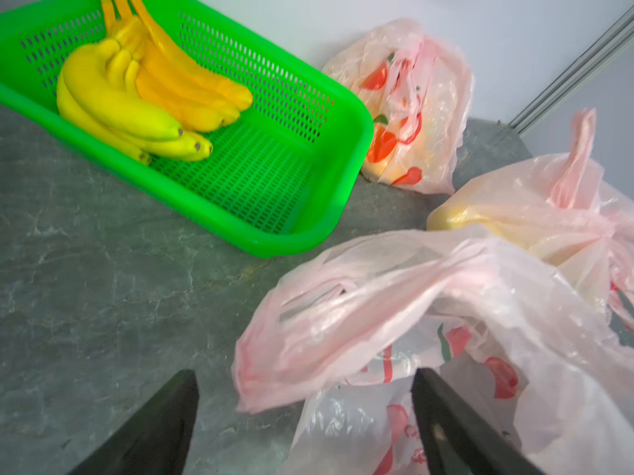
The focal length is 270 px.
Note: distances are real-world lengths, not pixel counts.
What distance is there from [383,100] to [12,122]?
458 mm

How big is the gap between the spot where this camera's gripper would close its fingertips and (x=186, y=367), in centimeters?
19.8

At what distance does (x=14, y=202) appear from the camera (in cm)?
25.2

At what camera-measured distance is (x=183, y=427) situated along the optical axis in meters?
0.08

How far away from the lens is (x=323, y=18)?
45.6 cm

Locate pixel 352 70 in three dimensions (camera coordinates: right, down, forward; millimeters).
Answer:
(50, -229, 392)

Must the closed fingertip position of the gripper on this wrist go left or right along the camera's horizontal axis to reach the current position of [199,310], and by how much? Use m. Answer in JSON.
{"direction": "left", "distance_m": 0.115}

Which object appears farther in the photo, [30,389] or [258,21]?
[258,21]

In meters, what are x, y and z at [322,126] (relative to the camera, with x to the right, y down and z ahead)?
(0.007, -0.154, 0.393)

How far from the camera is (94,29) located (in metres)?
0.30

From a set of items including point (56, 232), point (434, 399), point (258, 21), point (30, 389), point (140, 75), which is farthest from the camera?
point (258, 21)

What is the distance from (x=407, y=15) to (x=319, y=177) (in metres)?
0.33

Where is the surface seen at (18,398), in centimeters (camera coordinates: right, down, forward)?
(-23.5, 11.8, 19.5)

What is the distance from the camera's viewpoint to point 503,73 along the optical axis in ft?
2.04

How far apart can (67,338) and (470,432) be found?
30.1cm

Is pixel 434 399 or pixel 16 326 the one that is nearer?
pixel 434 399

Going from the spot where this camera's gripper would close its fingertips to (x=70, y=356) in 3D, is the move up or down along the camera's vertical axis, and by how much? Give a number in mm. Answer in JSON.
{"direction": "down", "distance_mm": 47}

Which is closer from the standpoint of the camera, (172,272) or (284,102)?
(172,272)

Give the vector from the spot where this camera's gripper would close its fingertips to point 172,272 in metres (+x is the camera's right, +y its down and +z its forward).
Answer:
(-0.149, -0.015, 0.180)

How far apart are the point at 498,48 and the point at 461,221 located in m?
0.46

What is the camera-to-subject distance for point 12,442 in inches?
7.23

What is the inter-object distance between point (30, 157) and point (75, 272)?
0.15 meters

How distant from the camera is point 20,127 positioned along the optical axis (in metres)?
0.29

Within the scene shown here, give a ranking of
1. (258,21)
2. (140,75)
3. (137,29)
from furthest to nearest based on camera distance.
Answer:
(258,21) → (140,75) → (137,29)

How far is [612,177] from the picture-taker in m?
0.60

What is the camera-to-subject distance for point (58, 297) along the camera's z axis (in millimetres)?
231

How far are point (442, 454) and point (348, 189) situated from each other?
0.23 m
